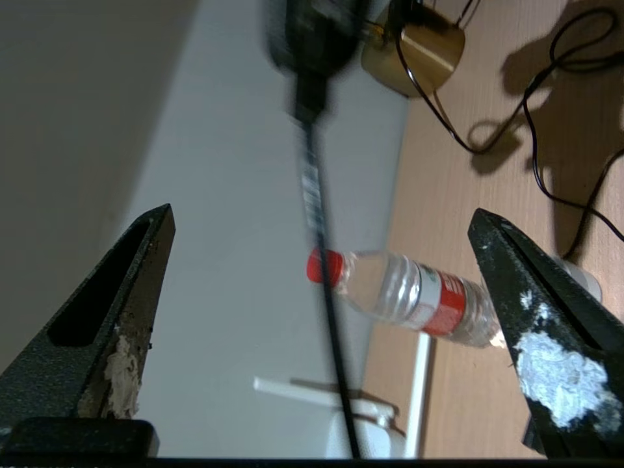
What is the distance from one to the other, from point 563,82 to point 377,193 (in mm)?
285

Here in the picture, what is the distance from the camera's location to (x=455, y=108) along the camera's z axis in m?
0.601

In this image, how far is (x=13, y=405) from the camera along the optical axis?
0.063m

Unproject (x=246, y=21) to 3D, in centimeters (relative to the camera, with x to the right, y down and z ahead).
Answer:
(-9.6, -30.8, 60.3)

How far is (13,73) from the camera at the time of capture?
45.1 centimetres

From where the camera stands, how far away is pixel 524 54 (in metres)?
0.520

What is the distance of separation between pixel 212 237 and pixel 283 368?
0.646 feet

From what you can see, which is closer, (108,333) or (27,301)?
(108,333)

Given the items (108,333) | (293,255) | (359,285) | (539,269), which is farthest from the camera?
(293,255)

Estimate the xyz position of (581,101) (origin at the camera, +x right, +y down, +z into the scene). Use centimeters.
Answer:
(27.0, -13.3, 43.4)

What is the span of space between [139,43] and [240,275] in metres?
0.326

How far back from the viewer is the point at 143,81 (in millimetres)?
520

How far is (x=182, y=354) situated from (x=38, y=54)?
1.276ft

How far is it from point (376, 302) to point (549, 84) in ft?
1.043

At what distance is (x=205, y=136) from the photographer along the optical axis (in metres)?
0.549

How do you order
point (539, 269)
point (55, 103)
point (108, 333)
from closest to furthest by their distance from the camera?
point (108, 333) < point (539, 269) < point (55, 103)

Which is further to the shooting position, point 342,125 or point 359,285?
point 342,125

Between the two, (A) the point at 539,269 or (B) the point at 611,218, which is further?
(B) the point at 611,218

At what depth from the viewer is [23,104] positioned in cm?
45.1

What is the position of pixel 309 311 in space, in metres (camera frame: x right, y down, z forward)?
(-0.004, 0.107, 0.583)

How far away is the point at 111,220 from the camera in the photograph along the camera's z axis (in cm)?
47.9

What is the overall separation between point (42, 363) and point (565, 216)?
0.451 m

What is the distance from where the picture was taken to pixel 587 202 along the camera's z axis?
0.399 m
